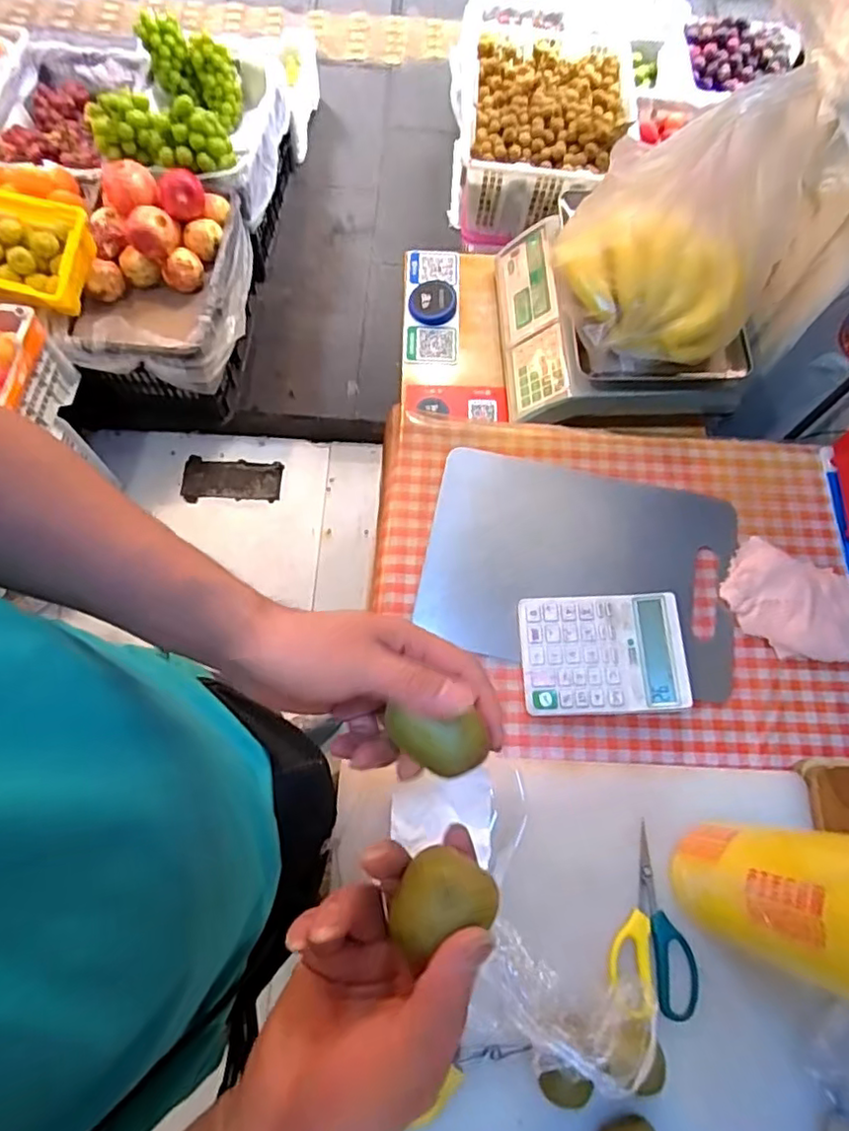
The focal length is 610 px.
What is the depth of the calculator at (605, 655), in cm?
63.6
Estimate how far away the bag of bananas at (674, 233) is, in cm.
72.2
